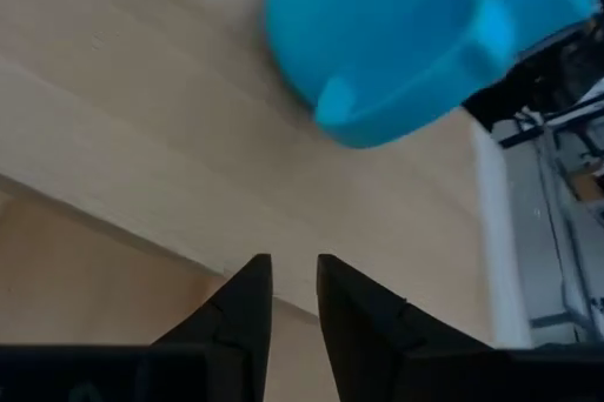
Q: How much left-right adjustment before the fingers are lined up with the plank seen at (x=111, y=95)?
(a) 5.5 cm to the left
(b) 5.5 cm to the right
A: a
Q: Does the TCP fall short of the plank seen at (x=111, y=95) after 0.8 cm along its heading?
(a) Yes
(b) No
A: a
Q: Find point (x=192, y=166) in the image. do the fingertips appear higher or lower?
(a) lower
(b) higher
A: a
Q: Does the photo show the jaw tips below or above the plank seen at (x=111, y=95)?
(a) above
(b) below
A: b
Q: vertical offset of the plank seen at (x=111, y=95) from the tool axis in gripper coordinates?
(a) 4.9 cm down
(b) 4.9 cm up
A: b
